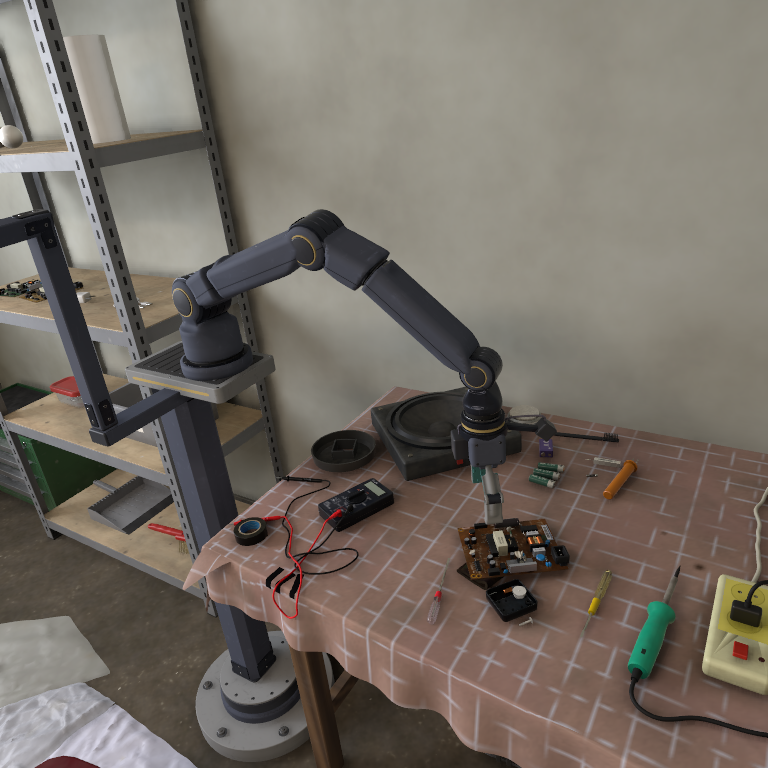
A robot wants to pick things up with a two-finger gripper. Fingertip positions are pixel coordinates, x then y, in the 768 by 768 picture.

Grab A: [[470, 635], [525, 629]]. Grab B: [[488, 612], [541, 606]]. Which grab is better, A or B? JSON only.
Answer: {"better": "B", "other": "misses"}

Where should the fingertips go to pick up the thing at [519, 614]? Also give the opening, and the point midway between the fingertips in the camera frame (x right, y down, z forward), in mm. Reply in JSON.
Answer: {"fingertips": [[487, 612], [535, 593]], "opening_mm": 81, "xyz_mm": [186, 320, 917]}

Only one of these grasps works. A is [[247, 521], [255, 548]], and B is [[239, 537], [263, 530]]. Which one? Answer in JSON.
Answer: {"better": "A", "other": "too_narrow"}

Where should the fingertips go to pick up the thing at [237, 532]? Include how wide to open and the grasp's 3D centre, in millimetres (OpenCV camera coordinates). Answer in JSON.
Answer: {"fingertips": [[229, 540], [272, 528]], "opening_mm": 77, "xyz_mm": [-236, 267, 1118]}

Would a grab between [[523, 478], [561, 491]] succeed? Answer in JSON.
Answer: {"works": true}

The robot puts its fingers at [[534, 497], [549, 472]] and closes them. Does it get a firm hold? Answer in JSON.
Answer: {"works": false, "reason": "blocked"}

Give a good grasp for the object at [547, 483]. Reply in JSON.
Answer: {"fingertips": [[525, 478], [560, 490]]}

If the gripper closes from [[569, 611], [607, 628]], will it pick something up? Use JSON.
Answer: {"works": true}

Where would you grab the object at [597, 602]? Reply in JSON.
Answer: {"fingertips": [[575, 608], [609, 619]]}

